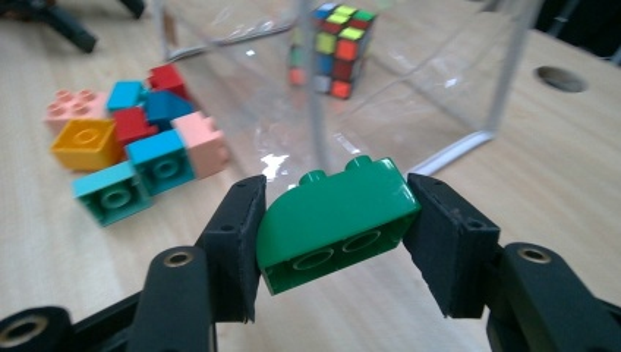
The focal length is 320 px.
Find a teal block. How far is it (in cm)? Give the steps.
Location: (110, 191)
Edges: (85, 205), (141, 181)
Span in pixels = √((141 − 85)² + (205 − 181)²) = 61 px
True span ≈ 3.3 cm
Distance = focal length × true span ÷ span in pixels = 320 × 3.3 ÷ 61 = 17.3 cm
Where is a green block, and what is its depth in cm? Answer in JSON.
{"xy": [339, 220], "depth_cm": 8.3}
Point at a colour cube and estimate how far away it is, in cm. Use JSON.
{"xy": [343, 22], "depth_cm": 26.2}
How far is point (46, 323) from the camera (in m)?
0.05
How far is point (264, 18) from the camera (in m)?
0.39
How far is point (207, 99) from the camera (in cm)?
28.0
